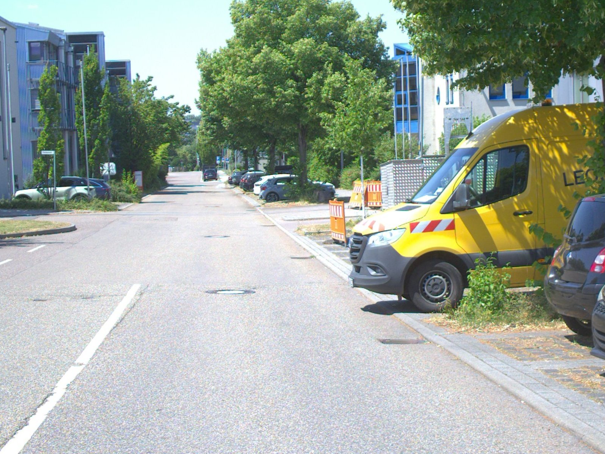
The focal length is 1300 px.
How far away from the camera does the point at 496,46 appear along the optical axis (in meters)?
14.0

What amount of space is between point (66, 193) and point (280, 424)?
53.8 m

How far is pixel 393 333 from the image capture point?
14889 mm

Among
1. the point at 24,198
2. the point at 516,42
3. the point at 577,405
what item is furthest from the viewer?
the point at 24,198

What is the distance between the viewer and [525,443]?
834cm

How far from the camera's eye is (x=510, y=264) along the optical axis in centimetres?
1661

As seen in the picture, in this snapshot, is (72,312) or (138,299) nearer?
(72,312)

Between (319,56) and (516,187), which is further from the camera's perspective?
(319,56)

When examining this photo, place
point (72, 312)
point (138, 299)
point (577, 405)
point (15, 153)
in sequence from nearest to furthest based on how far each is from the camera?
point (577, 405)
point (72, 312)
point (138, 299)
point (15, 153)

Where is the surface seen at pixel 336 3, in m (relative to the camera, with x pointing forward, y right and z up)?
(63.28, 1.64, 10.81)

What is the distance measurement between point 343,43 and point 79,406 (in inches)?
2216

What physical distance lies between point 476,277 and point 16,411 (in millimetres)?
8129

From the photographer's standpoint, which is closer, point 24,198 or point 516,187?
point 516,187

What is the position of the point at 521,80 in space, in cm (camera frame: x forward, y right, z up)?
(1557, 262, 174)

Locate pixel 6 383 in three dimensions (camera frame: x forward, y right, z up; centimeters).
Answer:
(1140, -259, -136)

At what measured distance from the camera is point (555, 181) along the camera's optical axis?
54.4 ft

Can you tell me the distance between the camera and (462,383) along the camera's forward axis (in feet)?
36.1

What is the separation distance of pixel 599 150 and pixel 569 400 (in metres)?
7.52

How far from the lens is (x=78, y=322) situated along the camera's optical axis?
54.4 ft

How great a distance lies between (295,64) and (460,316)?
47.7m

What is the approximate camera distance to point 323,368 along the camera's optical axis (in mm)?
12176

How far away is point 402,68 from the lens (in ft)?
213

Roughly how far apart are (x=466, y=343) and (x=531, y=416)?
4306 millimetres
